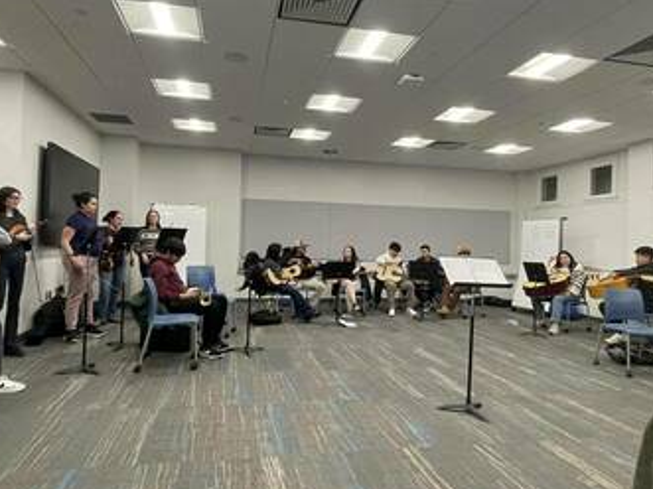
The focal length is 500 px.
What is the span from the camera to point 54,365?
179 inches

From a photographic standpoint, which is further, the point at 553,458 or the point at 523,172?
the point at 523,172

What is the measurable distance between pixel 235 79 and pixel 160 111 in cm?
193

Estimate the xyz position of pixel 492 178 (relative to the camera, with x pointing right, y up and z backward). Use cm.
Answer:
(381, 152, -1123)

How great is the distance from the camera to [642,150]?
25.7 feet

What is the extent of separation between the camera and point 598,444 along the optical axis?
3004 millimetres

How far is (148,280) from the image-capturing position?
4.40m

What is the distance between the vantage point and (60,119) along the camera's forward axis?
6586 millimetres

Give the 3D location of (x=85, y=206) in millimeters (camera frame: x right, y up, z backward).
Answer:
(-2584, 420, -5422)

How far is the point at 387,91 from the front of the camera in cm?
567

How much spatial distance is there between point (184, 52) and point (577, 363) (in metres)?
5.05

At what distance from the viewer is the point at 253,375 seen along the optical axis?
4.36 m

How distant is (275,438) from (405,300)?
23.3 feet

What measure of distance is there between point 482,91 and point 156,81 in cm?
369

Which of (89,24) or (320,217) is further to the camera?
(320,217)

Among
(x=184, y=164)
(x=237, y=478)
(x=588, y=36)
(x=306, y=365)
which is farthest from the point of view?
(x=184, y=164)

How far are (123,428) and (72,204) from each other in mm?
4565

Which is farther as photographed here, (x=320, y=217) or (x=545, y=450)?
(x=320, y=217)

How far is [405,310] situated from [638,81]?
537cm

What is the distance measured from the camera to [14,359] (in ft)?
15.5

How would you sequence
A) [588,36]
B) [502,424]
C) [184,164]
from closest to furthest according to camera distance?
[502,424] < [588,36] < [184,164]

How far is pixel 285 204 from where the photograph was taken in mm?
10152

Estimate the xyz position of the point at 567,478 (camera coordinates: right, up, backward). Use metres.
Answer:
(1.25, -1.21, -2.56)
